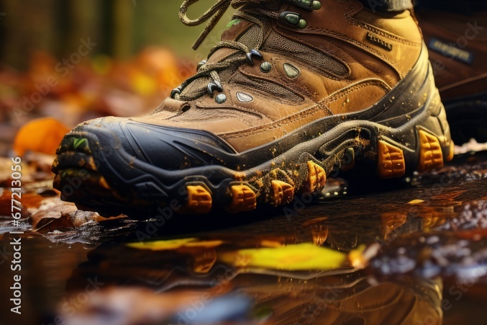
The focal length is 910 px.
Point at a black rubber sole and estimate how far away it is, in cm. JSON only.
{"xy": [272, 163], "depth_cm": 65.9}
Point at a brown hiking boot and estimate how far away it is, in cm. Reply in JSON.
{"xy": [269, 109], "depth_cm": 68.1}
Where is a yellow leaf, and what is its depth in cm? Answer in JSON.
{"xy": [287, 257], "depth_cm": 56.3}
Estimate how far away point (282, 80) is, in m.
0.700
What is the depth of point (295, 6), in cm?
71.8
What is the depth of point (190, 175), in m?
0.620
